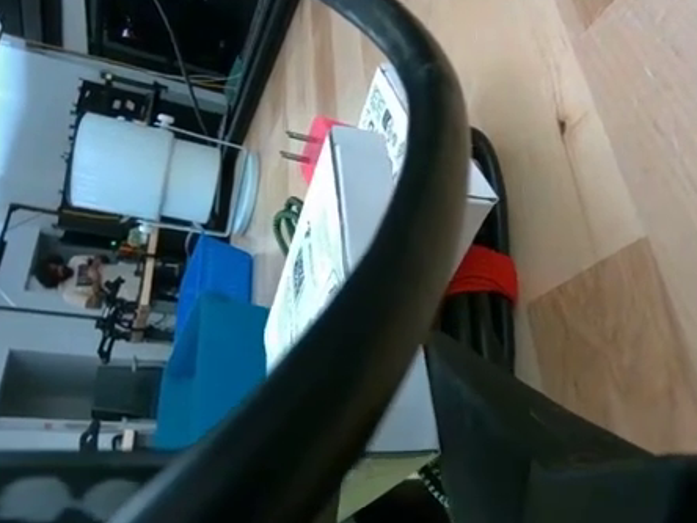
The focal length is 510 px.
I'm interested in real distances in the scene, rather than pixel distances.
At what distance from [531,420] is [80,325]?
14.209 feet

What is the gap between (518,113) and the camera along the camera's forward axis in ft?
0.60

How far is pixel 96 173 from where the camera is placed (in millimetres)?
520

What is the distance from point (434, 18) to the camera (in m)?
0.26

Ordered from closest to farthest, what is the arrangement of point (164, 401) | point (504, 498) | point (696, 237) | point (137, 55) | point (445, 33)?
1. point (504, 498)
2. point (696, 237)
3. point (445, 33)
4. point (164, 401)
5. point (137, 55)

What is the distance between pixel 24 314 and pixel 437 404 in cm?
437.6

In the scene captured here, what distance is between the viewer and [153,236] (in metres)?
3.39

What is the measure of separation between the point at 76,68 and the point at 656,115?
4.95 metres

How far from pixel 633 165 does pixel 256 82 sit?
1.884 feet

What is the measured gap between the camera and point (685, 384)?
11.6 cm

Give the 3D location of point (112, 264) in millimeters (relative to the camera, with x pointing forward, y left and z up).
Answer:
(3594, 1682, -22)

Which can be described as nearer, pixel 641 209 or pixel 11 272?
pixel 641 209

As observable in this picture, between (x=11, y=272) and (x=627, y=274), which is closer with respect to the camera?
(x=627, y=274)

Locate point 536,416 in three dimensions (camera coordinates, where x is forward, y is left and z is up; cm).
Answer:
(6.8, -2.5, -2.1)

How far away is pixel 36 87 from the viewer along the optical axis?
3996 mm

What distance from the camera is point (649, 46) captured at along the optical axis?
0.14 m

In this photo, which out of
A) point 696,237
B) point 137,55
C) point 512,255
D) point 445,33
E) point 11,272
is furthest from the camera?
point 137,55

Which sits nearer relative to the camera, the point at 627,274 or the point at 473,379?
the point at 473,379

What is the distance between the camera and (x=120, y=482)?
0.115 ft

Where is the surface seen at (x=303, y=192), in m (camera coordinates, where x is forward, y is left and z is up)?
(0.415, 0.037, 0.056)

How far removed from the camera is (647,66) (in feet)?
0.45

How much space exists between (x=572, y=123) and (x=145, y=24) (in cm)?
553.0

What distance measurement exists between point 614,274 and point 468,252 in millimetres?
44
